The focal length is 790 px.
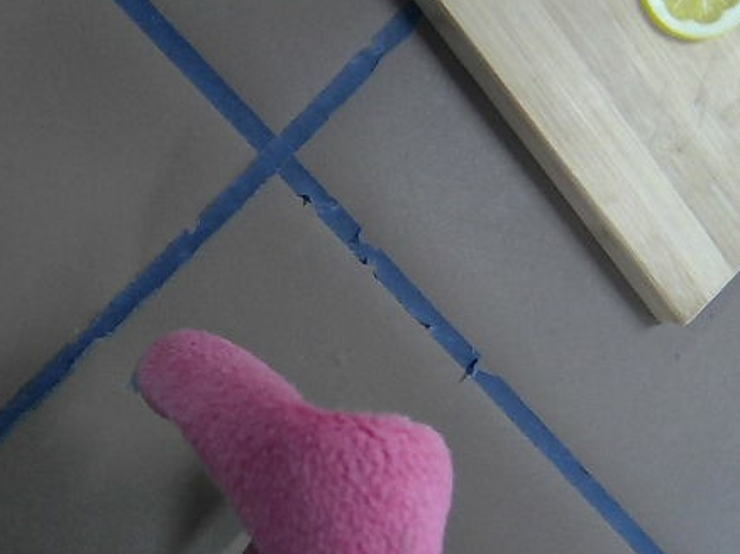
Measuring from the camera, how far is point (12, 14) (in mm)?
287

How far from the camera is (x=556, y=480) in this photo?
362 millimetres

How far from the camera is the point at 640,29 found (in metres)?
0.35

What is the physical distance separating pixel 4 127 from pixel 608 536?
31.6cm

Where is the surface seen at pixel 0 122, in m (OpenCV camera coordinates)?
(-0.135, -0.057, 0.287)

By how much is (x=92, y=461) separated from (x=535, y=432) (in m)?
0.19

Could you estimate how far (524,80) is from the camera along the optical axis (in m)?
0.33

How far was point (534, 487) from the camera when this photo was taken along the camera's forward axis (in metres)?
0.36

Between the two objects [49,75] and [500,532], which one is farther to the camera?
[500,532]

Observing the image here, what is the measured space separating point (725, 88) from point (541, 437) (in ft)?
0.57

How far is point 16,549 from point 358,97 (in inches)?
8.86

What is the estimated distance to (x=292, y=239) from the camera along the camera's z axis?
321mm

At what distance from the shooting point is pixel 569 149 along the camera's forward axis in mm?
340

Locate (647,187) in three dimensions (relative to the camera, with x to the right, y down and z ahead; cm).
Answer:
(12.0, -3.9, 35.3)

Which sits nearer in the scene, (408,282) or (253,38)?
(253,38)

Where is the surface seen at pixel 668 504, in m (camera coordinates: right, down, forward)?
(0.143, 0.109, 0.380)

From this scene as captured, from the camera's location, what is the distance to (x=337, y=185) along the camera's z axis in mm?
325

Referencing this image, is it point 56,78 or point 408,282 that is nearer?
point 56,78

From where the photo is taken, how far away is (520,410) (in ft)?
1.16

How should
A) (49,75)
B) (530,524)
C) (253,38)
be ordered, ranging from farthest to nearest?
(530,524), (253,38), (49,75)

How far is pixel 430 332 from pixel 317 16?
137 millimetres

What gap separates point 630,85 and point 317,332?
0.558ft

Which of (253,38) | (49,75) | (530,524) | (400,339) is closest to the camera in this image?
(49,75)
